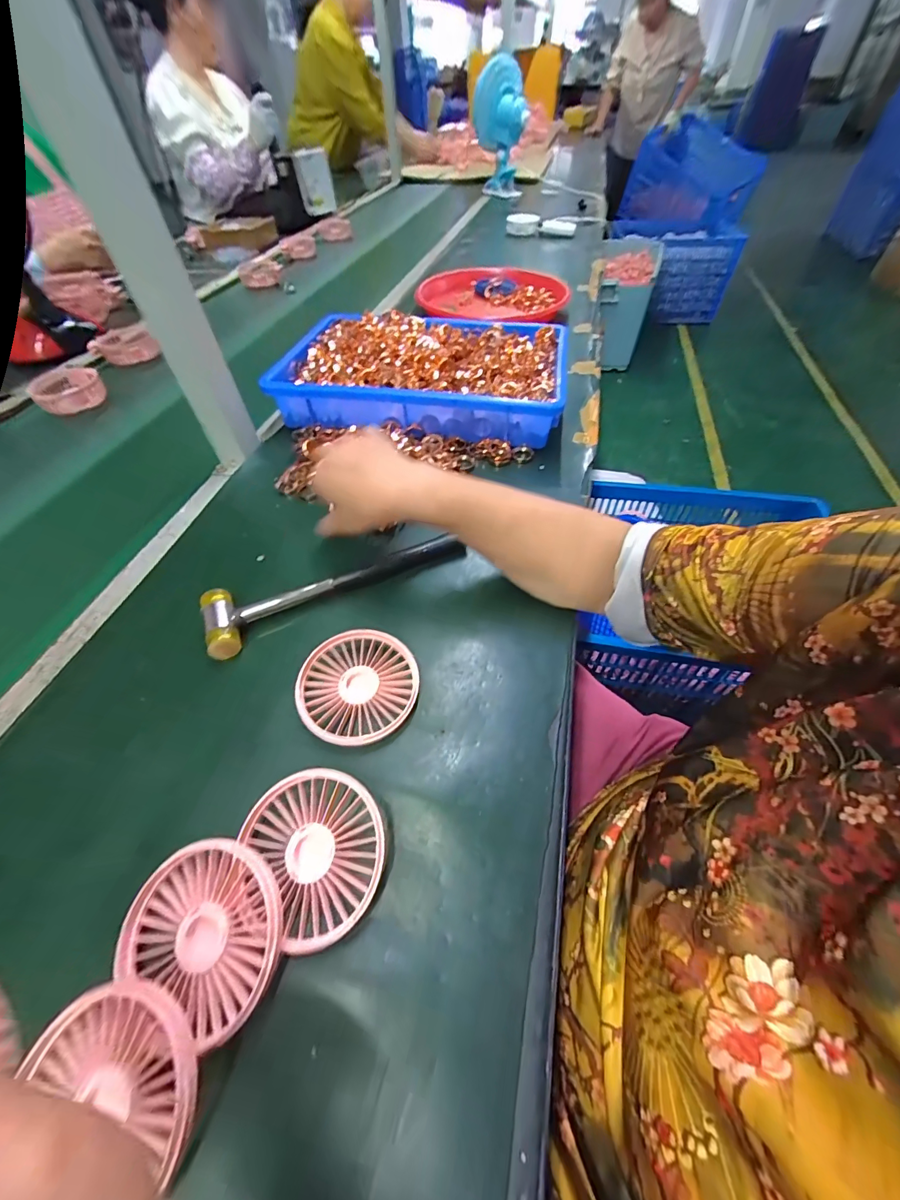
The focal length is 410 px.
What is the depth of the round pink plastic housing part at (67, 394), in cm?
62.4
